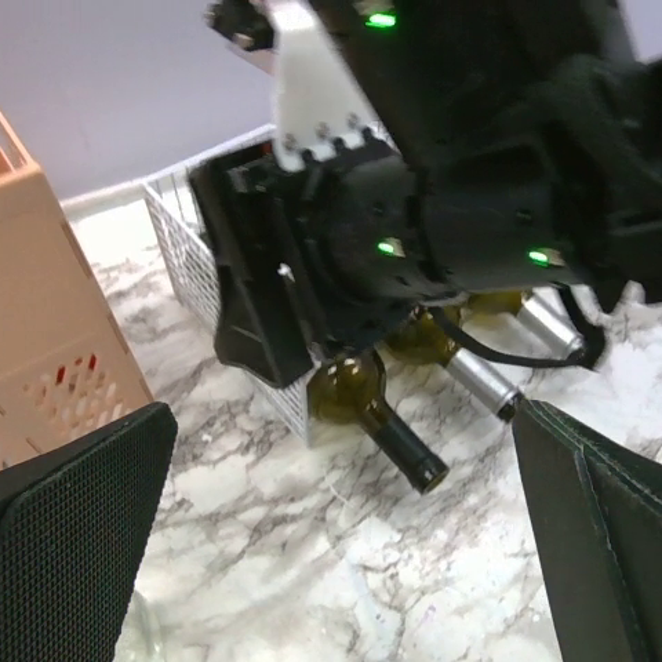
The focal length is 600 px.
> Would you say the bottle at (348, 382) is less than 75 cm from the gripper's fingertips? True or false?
true
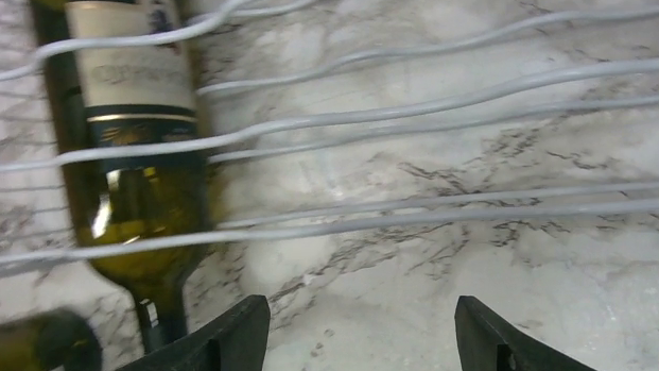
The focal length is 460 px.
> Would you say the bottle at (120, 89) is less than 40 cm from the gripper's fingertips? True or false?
true
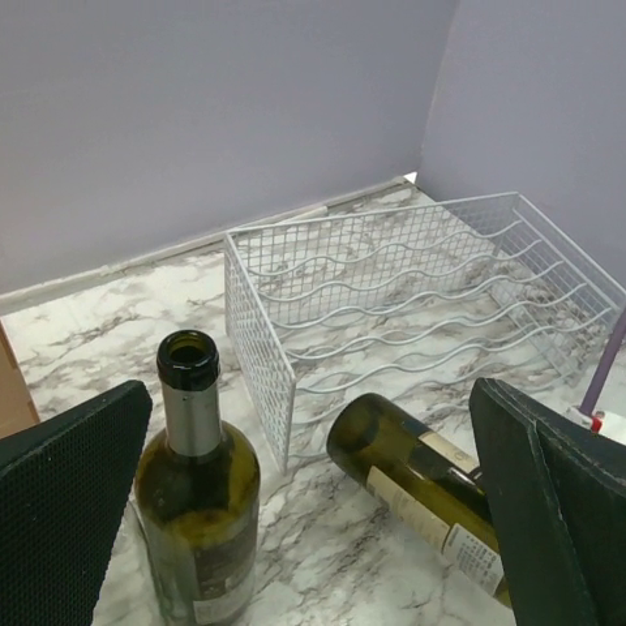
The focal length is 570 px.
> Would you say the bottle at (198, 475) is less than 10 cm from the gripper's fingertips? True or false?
false
